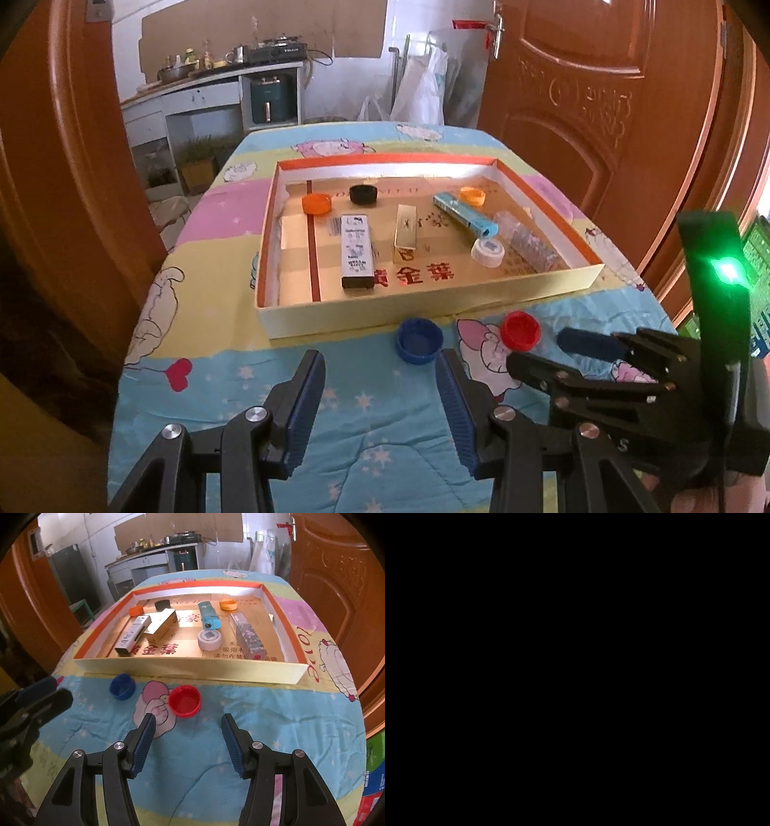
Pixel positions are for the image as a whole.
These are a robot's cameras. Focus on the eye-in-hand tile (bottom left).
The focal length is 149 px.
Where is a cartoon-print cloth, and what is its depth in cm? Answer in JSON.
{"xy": [265, 729], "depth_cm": 11.4}
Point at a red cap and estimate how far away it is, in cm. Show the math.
Pixel: (184, 697)
Opposite edges: (184, 685), (184, 718)
Apparent size = 718 - 685 = 33 px
Real size ≈ 3.1 cm
Distance from the camera = focal length × real size / apparent size = 149 × 3.1 / 33 = 14.0 cm
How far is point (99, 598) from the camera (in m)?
2.20
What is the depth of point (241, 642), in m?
0.17
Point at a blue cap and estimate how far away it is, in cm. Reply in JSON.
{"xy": [122, 686], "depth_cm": 15.9}
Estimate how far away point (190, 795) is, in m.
0.09
